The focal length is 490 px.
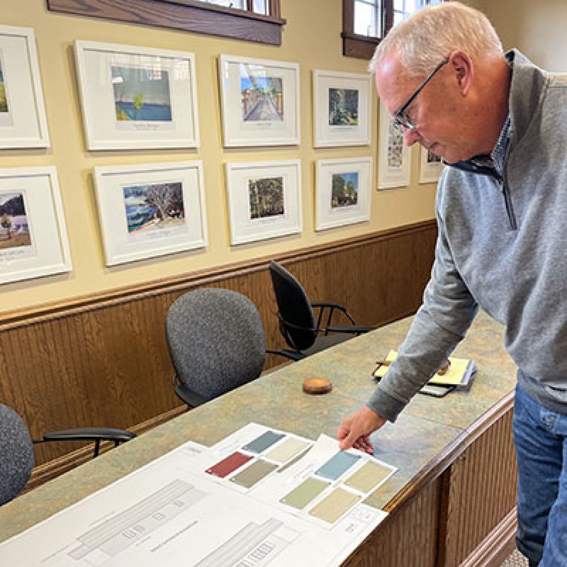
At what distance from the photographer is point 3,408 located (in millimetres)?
1366

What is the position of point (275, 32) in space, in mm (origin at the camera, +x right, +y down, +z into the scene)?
(-47, -1459, 2857)

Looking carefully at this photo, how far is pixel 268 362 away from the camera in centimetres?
325

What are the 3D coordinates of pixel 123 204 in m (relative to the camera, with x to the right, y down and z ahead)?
(-0.77, -0.38, 2.36)

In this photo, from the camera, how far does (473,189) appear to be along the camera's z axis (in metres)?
1.00

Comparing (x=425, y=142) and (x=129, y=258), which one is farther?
(x=129, y=258)

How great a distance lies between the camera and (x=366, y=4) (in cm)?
352

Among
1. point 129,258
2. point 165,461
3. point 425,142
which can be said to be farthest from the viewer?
point 129,258

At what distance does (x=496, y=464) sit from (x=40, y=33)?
7.71 ft

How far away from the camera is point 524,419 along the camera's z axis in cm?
111

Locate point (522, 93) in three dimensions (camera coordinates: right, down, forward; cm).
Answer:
(39, -31, 80)

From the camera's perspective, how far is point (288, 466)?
1132 mm

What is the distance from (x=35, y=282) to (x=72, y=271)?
0.17m

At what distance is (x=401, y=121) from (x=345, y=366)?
935mm

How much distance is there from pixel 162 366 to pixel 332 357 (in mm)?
1260

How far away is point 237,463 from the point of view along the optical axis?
1.15m

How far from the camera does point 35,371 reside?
2191mm

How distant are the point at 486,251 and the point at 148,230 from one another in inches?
74.0

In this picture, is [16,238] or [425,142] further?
[16,238]

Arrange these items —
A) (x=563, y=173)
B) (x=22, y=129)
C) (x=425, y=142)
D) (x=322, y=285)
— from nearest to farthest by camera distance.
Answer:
(x=563, y=173)
(x=425, y=142)
(x=22, y=129)
(x=322, y=285)

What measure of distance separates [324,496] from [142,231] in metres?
1.78

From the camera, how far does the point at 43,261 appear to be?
215 centimetres

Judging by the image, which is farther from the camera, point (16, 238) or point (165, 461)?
point (16, 238)
